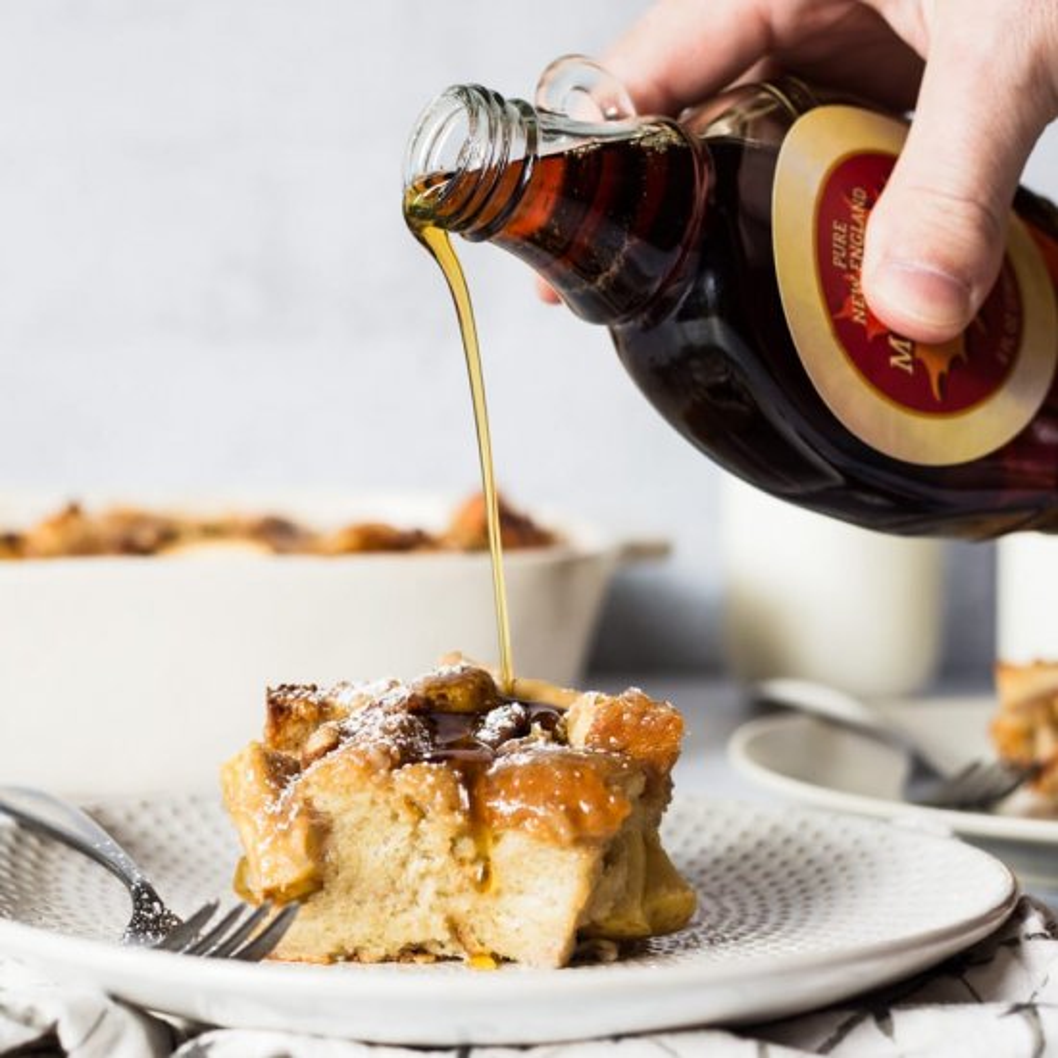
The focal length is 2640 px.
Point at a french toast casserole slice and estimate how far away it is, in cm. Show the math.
Pixel: (456, 820)
Edge pixels: (229, 812), (660, 820)
Size in pixels = √((660 − 229)² + (820 − 812)²) = 431 px
Actual size ≈ 7.7 cm
Distance from the camera = focal length × actual size / size in pixels = 2640 × 7.7 / 431 = 47.2 cm
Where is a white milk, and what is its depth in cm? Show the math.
Pixel: (826, 599)
Edge pixels: (726, 553), (937, 649)
Size in pixels = √((937 − 726)² + (649 − 553)²) = 232 px
Actual size ≈ 7.4 cm
Distance from the camera = focal length × actual size / size in pixels = 2640 × 7.4 / 232 = 84.2 cm
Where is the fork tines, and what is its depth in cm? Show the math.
Pixel: (229, 932)
Edge pixels: (156, 945), (293, 920)
Size in pixels = √((293 − 156)² + (945 − 920)²) = 139 px
Actual size ≈ 2.4 cm
Distance from the camera = focal length × actual size / size in pixels = 2640 × 2.4 / 139 = 45.6 cm
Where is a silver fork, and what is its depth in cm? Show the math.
Pixel: (922, 760)
Edge pixels: (766, 680), (1005, 797)
Size in pixels = √((1005 − 766)² + (797 − 680)²) = 266 px
Actual size ≈ 6.7 cm
Distance from the camera = focal length × actual size / size in pixels = 2640 × 6.7 / 266 = 66.5 cm
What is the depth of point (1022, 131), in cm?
51.6
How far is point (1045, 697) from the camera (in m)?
0.65
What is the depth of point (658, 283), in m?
0.53
